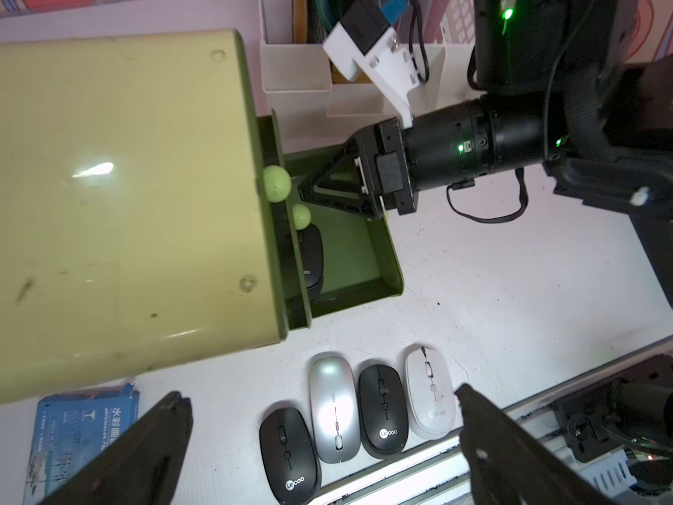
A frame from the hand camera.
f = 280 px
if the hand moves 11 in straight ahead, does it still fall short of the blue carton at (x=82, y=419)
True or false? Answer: false
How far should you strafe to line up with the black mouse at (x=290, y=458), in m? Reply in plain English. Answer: I need to move sideways to line up with the black mouse at (x=290, y=458), and the move is 0.03 m left.
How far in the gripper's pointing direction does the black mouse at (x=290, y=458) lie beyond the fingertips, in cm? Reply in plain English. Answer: Along the tool axis, the black mouse at (x=290, y=458) sits beyond the tool tip by 12 cm.
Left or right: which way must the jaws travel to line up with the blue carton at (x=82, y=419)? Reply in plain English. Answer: For alignment with the blue carton at (x=82, y=419), the direction of travel is left.
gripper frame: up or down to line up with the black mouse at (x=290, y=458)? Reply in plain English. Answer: In the end effector's frame, pointing straight at the black mouse at (x=290, y=458) requires the gripper to move down.
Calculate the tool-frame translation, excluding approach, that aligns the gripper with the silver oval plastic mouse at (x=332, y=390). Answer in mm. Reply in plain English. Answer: To line the gripper up with the silver oval plastic mouse at (x=332, y=390) in its own frame, it should move 15 mm right and 206 mm down.
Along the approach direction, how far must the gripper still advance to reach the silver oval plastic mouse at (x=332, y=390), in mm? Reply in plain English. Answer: The approach-axis offset between the TCP and the silver oval plastic mouse at (x=332, y=390) is 169 mm.
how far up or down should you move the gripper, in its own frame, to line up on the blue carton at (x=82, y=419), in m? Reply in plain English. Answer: The TCP, moving up or down in the tool frame to center on the blue carton at (x=82, y=419), needs to go 0.21 m down.
